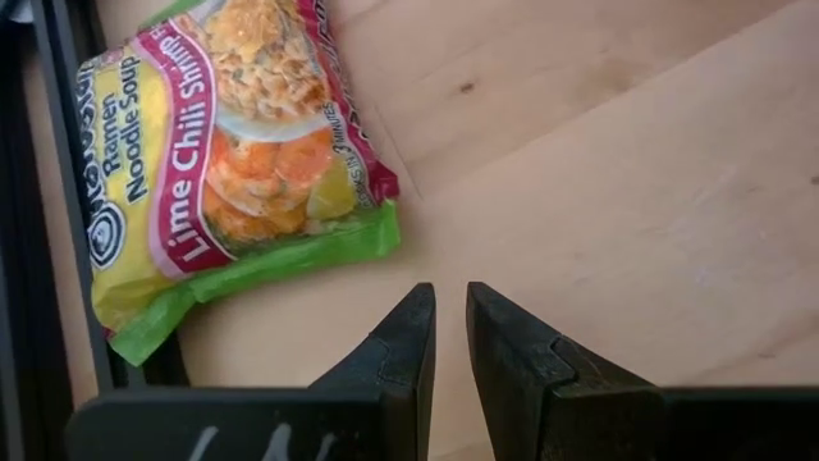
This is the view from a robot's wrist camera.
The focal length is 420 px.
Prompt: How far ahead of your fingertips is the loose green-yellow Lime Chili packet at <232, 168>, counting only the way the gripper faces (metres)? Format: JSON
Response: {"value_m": 0.033}

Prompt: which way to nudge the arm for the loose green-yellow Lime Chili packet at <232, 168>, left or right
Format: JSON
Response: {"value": "left"}

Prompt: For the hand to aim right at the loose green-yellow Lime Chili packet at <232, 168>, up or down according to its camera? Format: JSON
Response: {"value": "up"}

